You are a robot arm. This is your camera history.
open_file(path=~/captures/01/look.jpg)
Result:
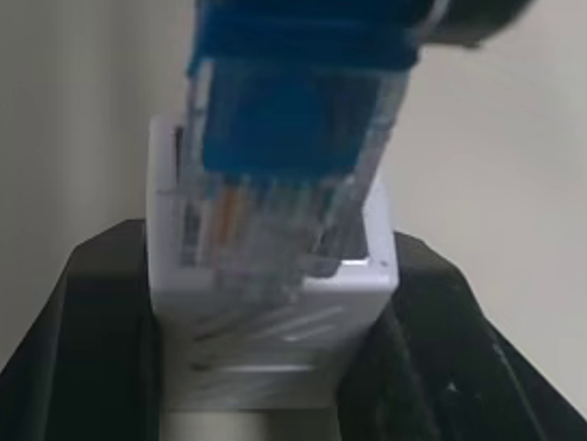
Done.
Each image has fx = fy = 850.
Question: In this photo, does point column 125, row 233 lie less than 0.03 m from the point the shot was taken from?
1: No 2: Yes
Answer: 1

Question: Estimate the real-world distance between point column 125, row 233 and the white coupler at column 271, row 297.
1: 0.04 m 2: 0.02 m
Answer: 2

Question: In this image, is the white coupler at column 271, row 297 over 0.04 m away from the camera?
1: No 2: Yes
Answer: 2

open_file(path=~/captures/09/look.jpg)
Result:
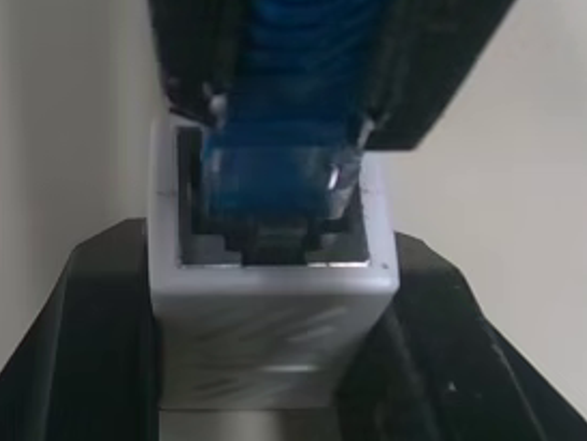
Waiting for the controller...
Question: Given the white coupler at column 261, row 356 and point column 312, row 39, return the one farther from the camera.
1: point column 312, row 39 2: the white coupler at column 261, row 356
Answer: 2

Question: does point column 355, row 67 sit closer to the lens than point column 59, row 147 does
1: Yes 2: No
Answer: 1

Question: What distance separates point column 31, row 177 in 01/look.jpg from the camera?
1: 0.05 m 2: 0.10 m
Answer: 2

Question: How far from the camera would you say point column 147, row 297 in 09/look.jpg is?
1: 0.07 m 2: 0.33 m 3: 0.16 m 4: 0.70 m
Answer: 1

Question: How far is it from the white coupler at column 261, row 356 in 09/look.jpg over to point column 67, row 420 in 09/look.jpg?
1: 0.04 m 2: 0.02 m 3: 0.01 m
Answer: 2

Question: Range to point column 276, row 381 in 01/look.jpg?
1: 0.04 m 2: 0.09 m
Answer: 2

